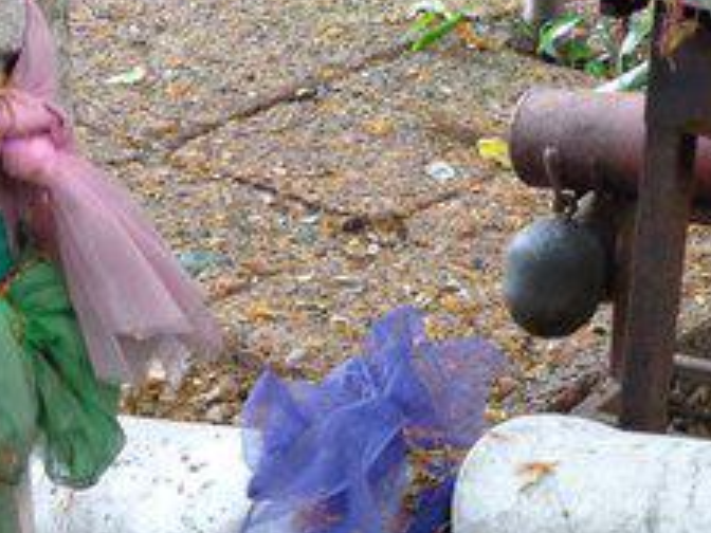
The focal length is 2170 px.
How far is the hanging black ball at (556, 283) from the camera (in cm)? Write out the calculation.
Edges: (556, 212), (556, 339)
True size ≈ 20.2 cm
Size in pixels = 339 − 212 = 127 px
Depth = focal length × true size / size in pixels = 2170 × 20.2 / 127 = 345.1 cm
